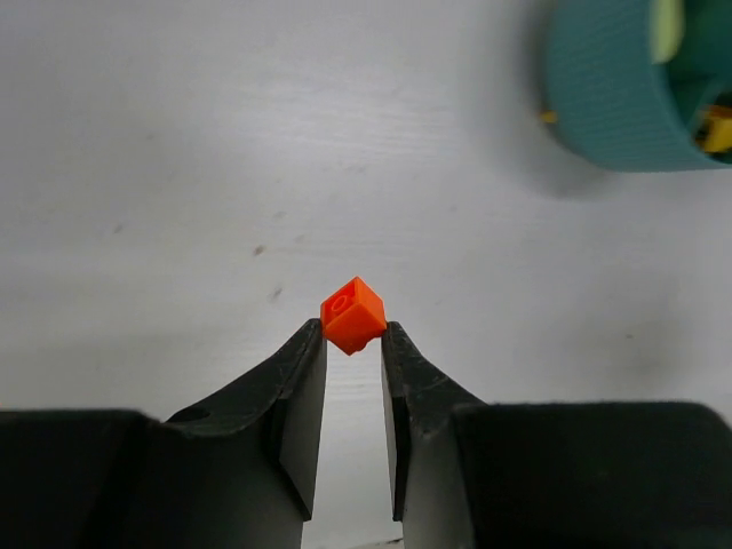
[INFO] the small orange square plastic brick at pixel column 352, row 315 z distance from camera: 13.2 centimeters.
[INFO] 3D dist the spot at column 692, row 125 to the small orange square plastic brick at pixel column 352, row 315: 23.0 centimeters.
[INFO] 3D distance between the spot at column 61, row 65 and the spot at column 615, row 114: 28.7 centimeters.
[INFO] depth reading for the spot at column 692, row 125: 24.0 centimeters.
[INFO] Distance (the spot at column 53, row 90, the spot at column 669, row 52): 31.1 centimeters.
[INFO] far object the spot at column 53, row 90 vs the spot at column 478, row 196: The spot at column 478, row 196.
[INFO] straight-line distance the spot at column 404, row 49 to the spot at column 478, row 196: 10.3 centimeters.
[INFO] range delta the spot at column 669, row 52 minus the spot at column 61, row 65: 3.2 centimeters.
